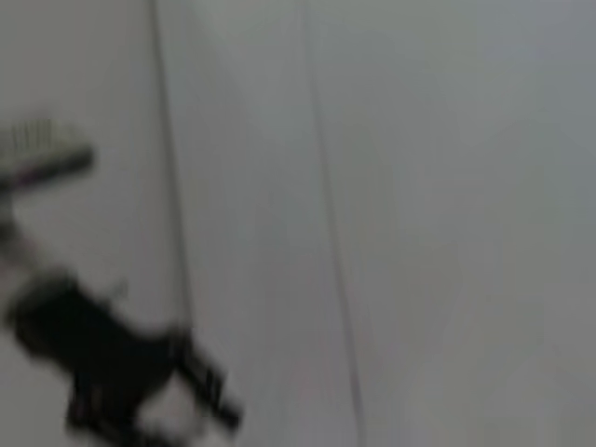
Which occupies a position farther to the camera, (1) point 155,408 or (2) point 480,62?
(1) point 155,408

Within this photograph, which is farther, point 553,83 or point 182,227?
point 182,227

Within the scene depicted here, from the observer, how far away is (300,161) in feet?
2.415

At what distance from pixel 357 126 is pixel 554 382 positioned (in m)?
0.331

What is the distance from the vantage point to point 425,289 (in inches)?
23.90

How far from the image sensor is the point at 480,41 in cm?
51.3

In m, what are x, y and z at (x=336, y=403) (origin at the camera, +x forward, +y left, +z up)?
(0.764, -0.044, -0.241)

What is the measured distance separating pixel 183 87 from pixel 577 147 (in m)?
0.667

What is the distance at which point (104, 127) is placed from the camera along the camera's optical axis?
982 mm

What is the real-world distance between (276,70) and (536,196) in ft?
1.295

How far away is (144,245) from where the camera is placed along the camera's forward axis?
1036mm

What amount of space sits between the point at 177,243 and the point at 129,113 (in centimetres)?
25.2

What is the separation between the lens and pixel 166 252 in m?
1.063

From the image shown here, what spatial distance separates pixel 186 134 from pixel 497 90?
0.596 meters

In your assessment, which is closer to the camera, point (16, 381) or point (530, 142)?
point (530, 142)

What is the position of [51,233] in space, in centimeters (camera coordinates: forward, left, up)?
(93.8, 41.6, -1.4)

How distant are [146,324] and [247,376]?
0.222m

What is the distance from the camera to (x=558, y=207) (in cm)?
47.5

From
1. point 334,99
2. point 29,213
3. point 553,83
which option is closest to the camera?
point 553,83

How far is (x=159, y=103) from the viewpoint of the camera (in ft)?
3.328

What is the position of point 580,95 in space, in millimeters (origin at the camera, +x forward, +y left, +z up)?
(450, -218, 102)

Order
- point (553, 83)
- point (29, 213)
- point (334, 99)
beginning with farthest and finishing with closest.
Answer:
point (29, 213) > point (334, 99) > point (553, 83)

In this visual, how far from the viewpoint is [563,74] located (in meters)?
0.458
